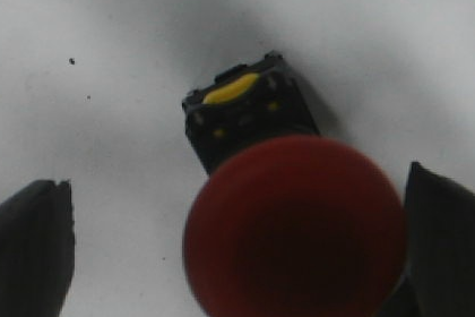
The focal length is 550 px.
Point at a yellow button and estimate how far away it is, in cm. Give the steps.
Pixel: (235, 88)
Edge pixels: (207, 103), (258, 77)
Size in pixels = √((258 - 207)² + (103 - 77)²) = 57 px
Real size ≈ 1.3 cm
Depth = focal length · real size / size in pixels = 550 · 1.3 / 57 = 12.5 cm
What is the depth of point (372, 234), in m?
0.092
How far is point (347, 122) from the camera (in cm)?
16.8
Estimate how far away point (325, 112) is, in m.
0.167
